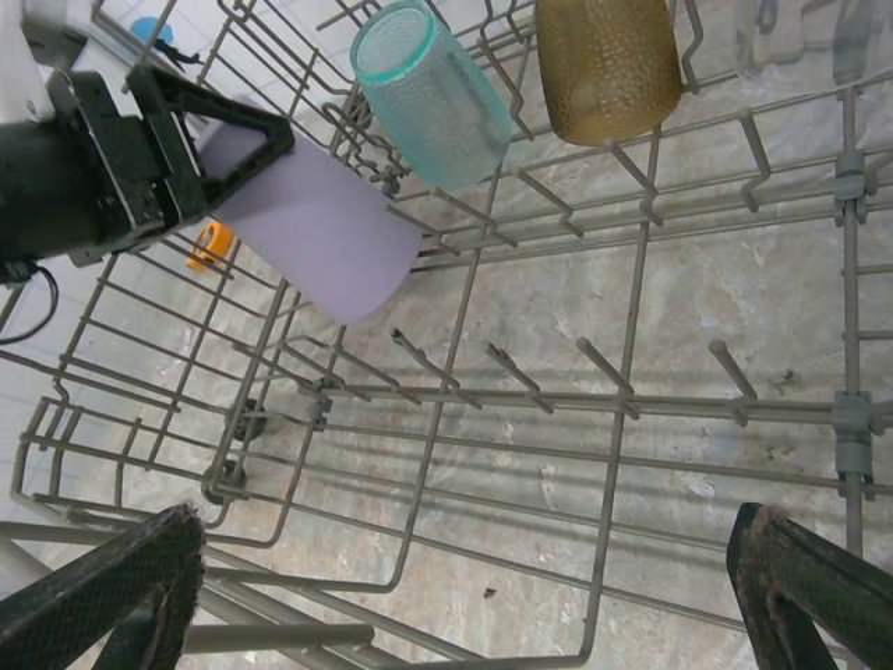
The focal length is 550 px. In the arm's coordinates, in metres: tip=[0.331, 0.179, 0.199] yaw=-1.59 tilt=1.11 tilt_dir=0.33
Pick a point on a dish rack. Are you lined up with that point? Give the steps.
Dish rack: pixel (408, 473)
Where the gripper would land if lowered vertically: (720, 610)
Gap right in the picture ~ -0.172 m
Gap up in the picture ~ 0.089 m
Picture right, in the arm's axes = (cos(yaw), sin(yaw)) = (cos(-1.59), sin(-1.59)) = (-0.019, -1.000)
Picture up, in the arm's axes = (-sin(yaw), cos(yaw)) = (1.000, -0.019)
Move = gap right * picture right + gap up * picture up = -0.172 * (-0.019, -1.000) + 0.089 * (1.000, -0.019) = (0.092, 0.170) m
New position = tip + move = (0.331, 0.179) + (0.092, 0.170) = (0.423, 0.349) m
Distance to move = sqrt(0.092**2 + 0.170**2) = 0.193 m
Lined up (within 0.02 m)? 0.193 >= 0.02, so no
